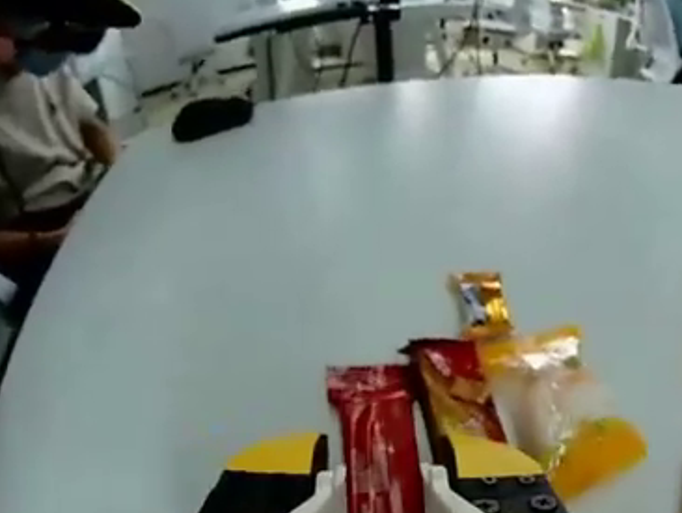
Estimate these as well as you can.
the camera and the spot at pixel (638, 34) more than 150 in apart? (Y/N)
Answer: N.
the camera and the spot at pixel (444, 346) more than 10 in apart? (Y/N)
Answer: N.
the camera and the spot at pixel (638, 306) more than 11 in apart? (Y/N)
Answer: N.
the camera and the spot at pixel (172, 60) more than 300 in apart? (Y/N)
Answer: N.
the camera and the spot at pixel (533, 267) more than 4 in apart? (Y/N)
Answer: Y.
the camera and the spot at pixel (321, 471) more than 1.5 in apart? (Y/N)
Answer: Y.
